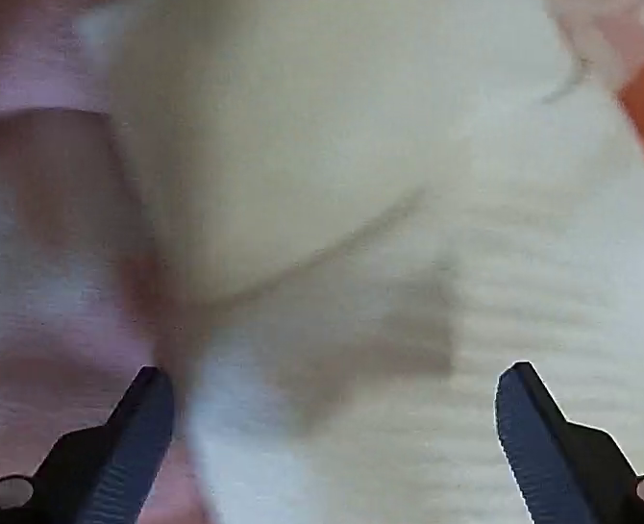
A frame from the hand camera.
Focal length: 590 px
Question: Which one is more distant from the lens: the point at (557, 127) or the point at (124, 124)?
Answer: I think the point at (557, 127).

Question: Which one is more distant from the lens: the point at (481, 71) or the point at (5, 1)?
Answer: I think the point at (481, 71).

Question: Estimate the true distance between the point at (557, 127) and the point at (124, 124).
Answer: I'd say 108 millimeters.

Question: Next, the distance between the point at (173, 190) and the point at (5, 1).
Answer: Approximately 53 millimeters.

